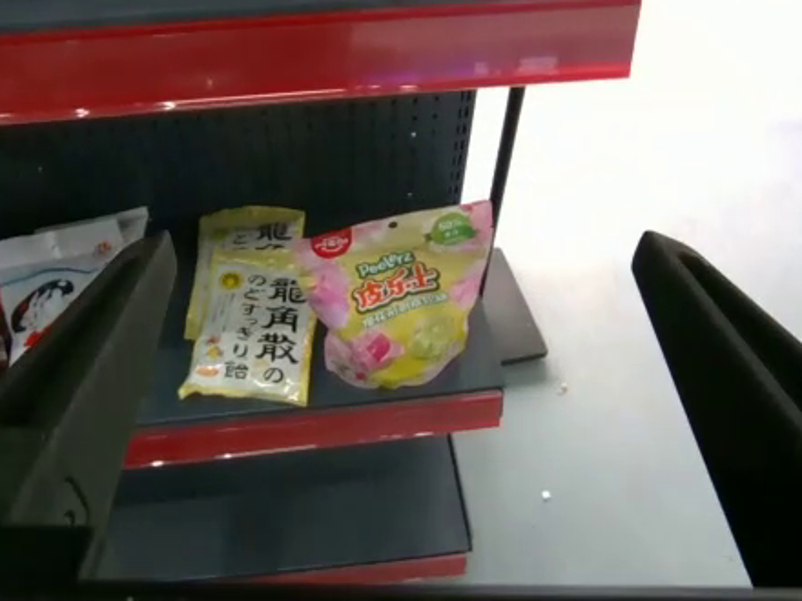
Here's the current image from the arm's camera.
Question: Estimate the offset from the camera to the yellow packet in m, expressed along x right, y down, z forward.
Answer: (-0.111, 0.071, 0.638)

